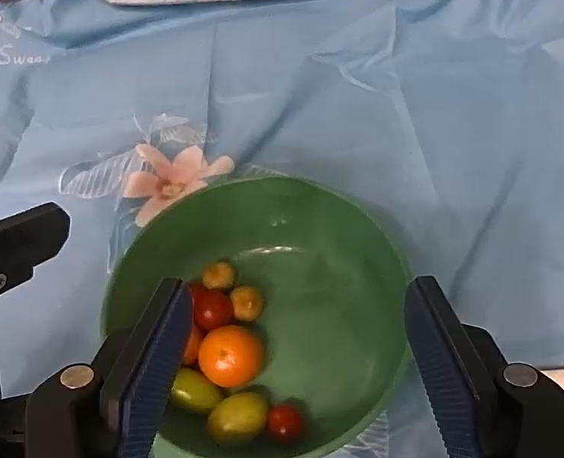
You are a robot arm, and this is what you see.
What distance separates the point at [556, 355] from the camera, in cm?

32.3

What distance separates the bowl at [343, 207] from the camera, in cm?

32.7

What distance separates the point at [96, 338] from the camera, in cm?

36.8

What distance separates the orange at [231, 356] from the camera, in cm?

31.3

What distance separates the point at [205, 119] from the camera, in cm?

47.1

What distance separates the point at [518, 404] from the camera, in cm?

7.1

